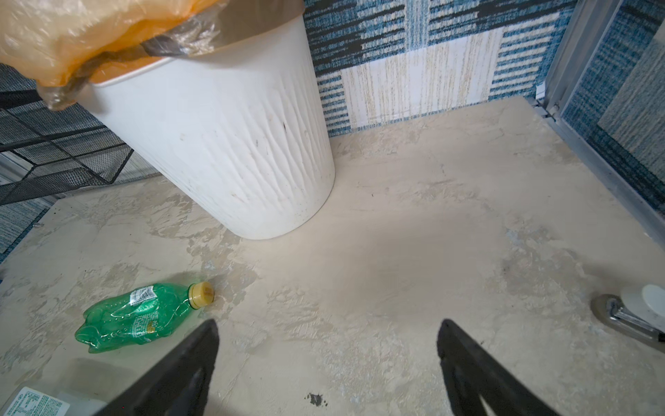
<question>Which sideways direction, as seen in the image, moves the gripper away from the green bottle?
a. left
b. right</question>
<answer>b</answer>
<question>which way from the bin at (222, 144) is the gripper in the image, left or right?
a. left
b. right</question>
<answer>b</answer>
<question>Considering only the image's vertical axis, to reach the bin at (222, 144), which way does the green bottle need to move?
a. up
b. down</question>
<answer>a</answer>
